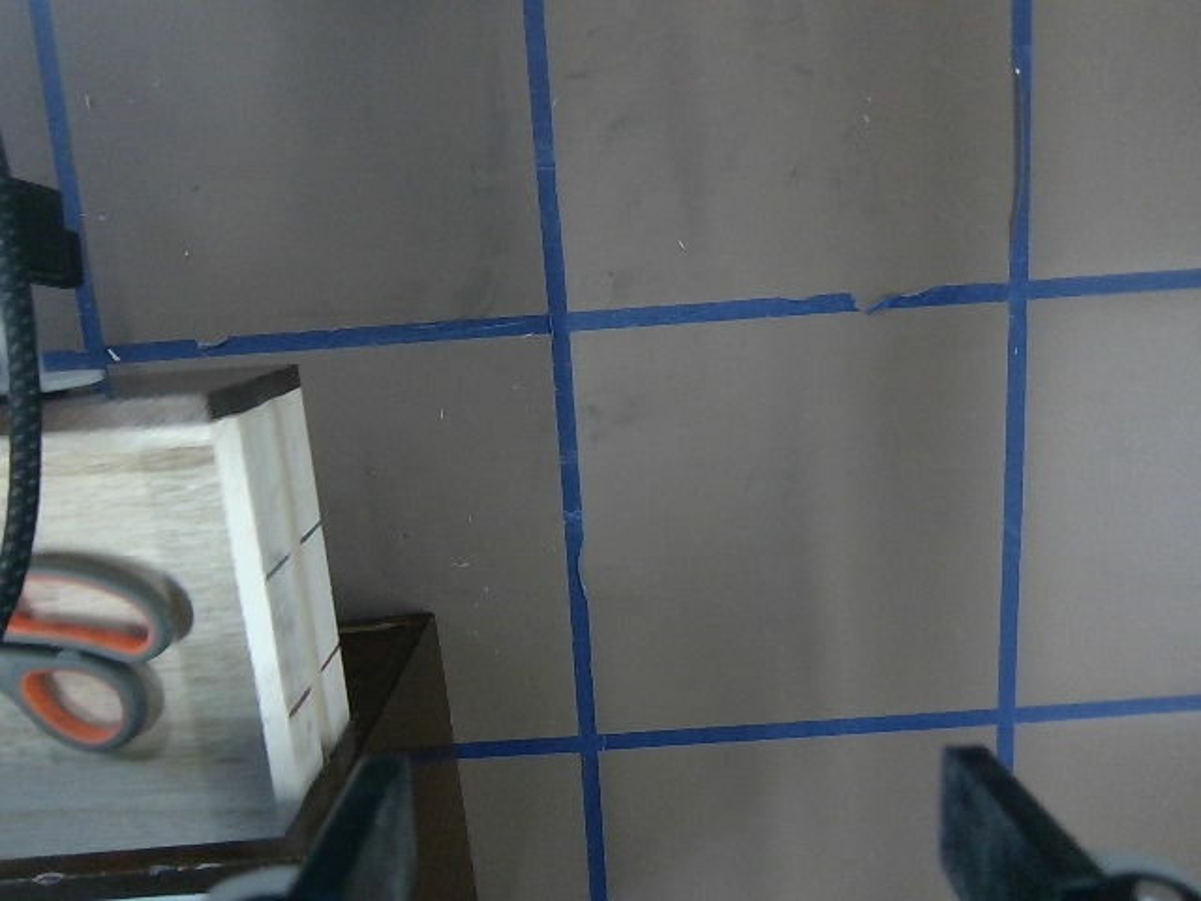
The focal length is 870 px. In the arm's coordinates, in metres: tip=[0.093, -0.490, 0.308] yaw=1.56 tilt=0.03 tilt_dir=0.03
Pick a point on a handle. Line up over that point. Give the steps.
Handle: at (89, 702)
Spot straight below the gripper: (630, 483)
Gap right in the picture ≈ -0.220 m
Gap up in the picture ≈ -0.061 m
Picture right, in the arm's axes = (cos(yaw), sin(yaw)) = (cos(1.56), sin(1.56)) = (0.011, 1.000)
Picture up, in the arm's axes = (-sin(yaw), cos(yaw)) = (-1.000, 0.011)
Move = gap right × picture right + gap up × picture up = -0.220 × (0.011, 1.000) + (-0.061) × (-1.000, 0.011) = (0.059, -0.221) m
New position = tip + move = (0.093, -0.490) + (0.059, -0.221) = (0.152, -0.711) m
Distance to move = √(0.059² + (-0.221)²) = 0.229 m
Already lined up (within 0.02 m)? 0.229 ≥ 0.02, so no
